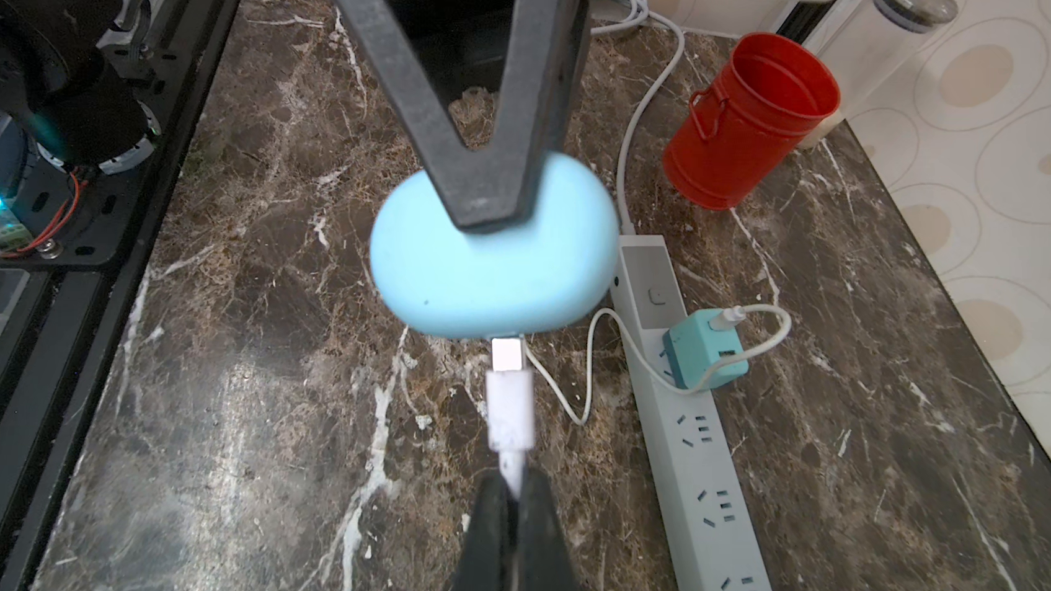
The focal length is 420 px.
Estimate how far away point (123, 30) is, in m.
0.347
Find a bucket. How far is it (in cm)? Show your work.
Pixel: (768, 110)
Edges: (710, 85), (781, 159)
Size in pixels = √((781 − 710)² + (159 − 85)²) = 103 px
Physical size ≈ 8.5 cm
Distance = focal length × physical size / size in pixels = 420 × 8.5 / 103 = 34.7 cm
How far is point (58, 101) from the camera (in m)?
0.256
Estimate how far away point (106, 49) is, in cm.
33.9
